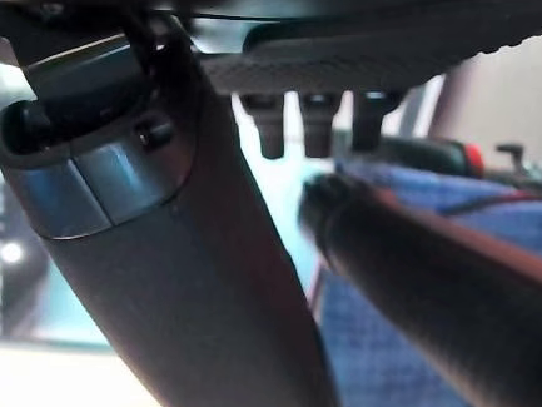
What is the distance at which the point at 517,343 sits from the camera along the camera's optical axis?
75 mm

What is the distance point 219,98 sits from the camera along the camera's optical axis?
74 mm

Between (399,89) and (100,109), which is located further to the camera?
(399,89)

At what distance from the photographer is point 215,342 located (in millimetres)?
73

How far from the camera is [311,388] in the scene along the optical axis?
0.276 ft

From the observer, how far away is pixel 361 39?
6.4 centimetres

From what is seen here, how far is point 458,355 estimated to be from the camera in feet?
0.275

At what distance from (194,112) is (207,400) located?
0.196ft

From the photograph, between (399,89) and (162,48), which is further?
(399,89)

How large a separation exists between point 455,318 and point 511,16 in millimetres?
62

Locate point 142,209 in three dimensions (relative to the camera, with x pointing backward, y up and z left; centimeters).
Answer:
(-6.1, -0.1, 2.1)

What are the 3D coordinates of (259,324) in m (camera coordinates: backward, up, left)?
(-0.074, -0.024, 0.002)

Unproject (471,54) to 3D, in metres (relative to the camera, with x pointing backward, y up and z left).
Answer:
(-0.069, 0.027, -0.037)

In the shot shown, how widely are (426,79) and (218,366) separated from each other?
77 mm

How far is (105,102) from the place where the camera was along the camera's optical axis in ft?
0.202

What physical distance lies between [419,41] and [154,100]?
0.153 feet

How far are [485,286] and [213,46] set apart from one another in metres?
0.079

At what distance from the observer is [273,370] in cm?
7.9

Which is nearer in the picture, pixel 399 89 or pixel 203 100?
pixel 203 100

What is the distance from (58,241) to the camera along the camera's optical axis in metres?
0.064

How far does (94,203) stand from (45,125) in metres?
0.019
